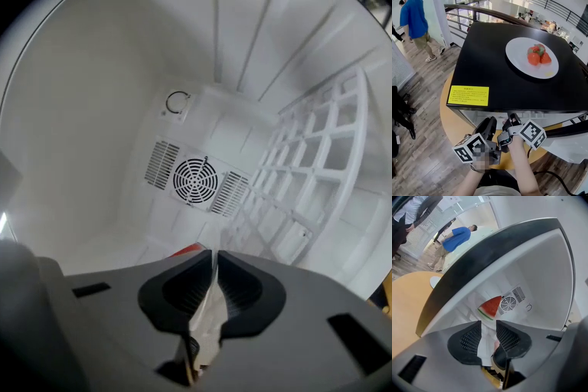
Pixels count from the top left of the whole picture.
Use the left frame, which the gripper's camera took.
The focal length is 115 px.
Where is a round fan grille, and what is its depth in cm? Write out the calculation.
Position in the image: (194, 177)
Endpoints: (185, 160), (205, 201)
Apparent size = √((205 − 185)² + (201 − 160)²) = 46 px
Real size ≈ 8.3 cm
Distance = focal length × real size ÷ apparent size = 115 × 8.3 ÷ 46 = 20.8 cm
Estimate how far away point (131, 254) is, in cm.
18.4
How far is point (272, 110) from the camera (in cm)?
15.9
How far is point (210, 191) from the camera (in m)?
0.210
